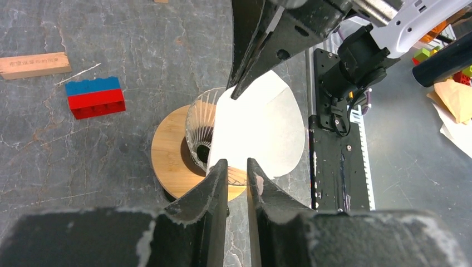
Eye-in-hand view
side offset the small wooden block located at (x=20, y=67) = 28.3 centimetres left
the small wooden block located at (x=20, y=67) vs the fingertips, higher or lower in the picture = higher
